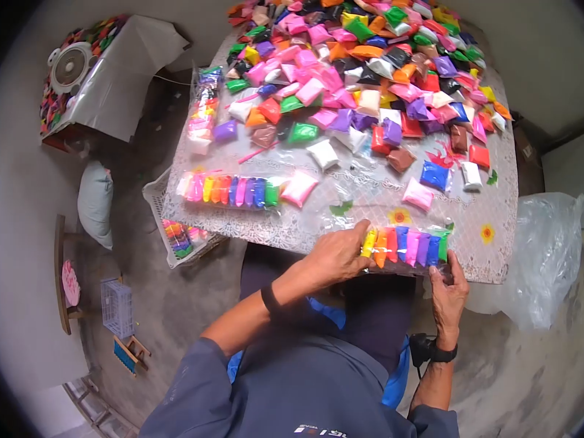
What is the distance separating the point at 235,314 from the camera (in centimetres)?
32.2

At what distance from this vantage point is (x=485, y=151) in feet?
1.21

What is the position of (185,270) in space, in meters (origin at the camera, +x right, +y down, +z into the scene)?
(-0.626, 0.299, 1.183)

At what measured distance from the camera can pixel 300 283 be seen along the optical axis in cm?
32.0

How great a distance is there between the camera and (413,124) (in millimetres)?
409

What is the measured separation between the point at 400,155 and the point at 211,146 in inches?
17.36

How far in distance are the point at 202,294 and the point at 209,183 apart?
908 mm

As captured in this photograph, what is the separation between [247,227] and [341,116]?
312 millimetres

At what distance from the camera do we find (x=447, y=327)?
11.45 inches

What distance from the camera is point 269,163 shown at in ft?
1.61

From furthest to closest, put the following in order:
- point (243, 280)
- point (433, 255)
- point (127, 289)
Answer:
point (127, 289) → point (243, 280) → point (433, 255)

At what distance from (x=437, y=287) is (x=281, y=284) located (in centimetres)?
27.7

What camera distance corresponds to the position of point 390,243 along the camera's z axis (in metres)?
0.38

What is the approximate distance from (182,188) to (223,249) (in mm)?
700

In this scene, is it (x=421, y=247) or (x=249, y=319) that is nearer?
(x=249, y=319)

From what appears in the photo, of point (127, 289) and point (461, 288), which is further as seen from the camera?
point (127, 289)

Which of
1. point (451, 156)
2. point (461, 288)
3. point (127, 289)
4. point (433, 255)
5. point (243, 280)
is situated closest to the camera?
point (461, 288)

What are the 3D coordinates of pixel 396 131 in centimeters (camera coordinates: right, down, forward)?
(21.1, -18.1, 40.0)

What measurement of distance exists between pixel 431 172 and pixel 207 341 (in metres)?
0.53

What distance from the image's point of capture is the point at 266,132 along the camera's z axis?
0.48 metres

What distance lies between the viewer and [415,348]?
329 mm

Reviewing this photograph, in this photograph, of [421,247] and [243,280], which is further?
[243,280]

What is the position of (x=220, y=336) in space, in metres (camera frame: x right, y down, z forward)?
(-0.117, 0.186, 0.312)
